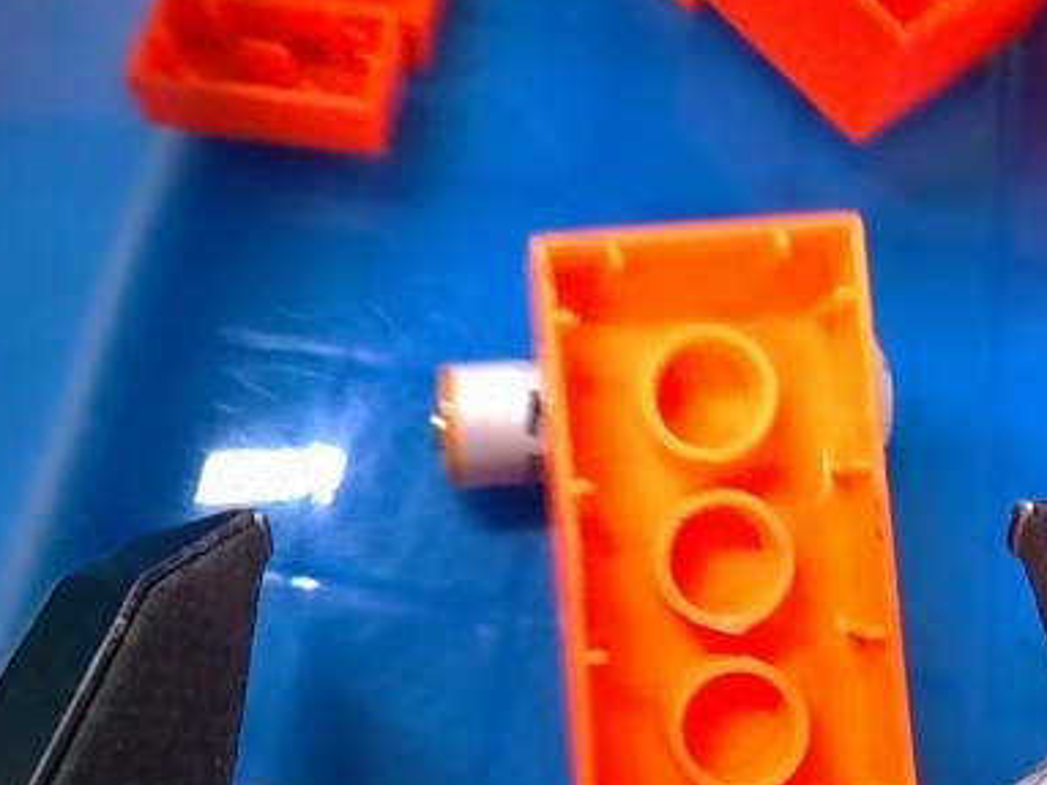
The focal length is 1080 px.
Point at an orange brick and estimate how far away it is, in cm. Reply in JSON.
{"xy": [703, 348], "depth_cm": 10.7}
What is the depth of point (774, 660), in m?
0.103
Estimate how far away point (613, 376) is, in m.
0.110
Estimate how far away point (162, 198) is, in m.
0.137
